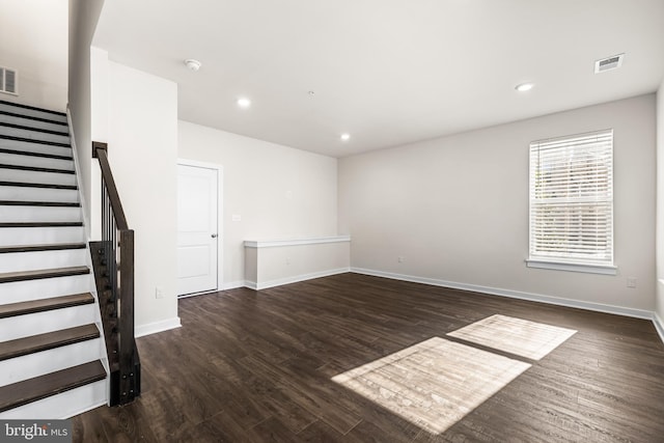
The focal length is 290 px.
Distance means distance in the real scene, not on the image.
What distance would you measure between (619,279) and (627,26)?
2930 mm

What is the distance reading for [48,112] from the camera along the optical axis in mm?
4094

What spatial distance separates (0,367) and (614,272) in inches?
228

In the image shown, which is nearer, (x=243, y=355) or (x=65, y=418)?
(x=65, y=418)

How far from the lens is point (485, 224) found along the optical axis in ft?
15.5

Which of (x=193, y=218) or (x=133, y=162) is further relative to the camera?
(x=193, y=218)

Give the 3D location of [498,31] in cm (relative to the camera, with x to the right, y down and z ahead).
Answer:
(133, -152, 233)

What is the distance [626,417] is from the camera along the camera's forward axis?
5.77 ft

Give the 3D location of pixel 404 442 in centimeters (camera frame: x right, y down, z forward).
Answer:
(38, 118, 155)

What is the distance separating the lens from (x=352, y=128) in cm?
474

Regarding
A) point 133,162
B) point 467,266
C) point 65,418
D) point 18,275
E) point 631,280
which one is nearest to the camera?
point 65,418

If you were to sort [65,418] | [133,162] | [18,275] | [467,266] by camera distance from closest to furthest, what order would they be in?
[65,418]
[18,275]
[133,162]
[467,266]

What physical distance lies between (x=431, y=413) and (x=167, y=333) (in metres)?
2.62

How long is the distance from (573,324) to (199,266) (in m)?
5.00

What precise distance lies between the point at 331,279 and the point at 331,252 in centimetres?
72

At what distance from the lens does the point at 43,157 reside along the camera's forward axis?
3.18 m

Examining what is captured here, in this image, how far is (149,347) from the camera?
2.70 m

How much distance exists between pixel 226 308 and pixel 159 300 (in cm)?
93

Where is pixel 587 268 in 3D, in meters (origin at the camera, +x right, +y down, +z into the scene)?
(3.35, 0.61, 3.82)

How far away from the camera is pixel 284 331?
3.10 m

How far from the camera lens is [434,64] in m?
2.82

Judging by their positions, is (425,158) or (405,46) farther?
(425,158)

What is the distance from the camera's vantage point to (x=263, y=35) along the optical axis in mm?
2379
